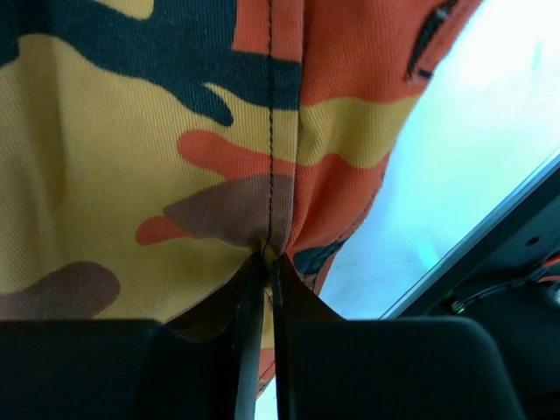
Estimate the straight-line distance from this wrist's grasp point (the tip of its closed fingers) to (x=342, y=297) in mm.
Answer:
70

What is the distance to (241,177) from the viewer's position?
11.5 cm

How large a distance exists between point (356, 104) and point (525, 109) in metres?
0.078

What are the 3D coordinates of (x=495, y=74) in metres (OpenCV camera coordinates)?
(0.074, -0.048, 0.118)

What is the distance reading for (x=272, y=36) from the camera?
3.48 inches

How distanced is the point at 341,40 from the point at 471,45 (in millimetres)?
50

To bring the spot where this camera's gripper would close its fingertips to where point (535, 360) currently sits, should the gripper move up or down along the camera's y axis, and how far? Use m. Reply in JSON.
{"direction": "down", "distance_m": 0.049}

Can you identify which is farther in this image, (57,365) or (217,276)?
(217,276)

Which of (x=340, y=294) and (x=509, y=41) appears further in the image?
(x=340, y=294)

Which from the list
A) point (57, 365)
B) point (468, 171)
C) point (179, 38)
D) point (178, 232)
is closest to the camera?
point (57, 365)

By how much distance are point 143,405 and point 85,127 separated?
0.092m

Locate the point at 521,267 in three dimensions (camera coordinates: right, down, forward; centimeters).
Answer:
(13.6, 3.1, 19.4)

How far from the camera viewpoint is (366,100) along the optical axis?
100 millimetres

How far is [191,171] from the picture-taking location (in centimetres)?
11.1

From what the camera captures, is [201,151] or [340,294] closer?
[201,151]

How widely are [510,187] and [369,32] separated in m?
0.120

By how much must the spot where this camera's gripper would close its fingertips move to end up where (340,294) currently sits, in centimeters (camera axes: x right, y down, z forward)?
(3.9, 2.7, 4.7)

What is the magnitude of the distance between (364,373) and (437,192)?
0.142 meters

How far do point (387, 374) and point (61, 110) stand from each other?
0.344ft

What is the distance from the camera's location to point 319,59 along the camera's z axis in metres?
0.093

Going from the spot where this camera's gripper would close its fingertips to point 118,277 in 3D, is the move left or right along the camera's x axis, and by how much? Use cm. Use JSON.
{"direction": "left", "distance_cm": 6.0}

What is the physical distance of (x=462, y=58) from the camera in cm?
11.2

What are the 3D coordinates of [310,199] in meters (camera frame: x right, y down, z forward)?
(0.010, -0.005, 0.125)

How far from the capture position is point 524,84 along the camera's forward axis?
0.123 meters

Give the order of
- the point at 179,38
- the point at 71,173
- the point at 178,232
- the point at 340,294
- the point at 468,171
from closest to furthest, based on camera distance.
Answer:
the point at 179,38 < the point at 71,173 < the point at 178,232 < the point at 468,171 < the point at 340,294

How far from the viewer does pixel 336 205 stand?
0.411 ft

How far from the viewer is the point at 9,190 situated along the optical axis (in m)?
0.101
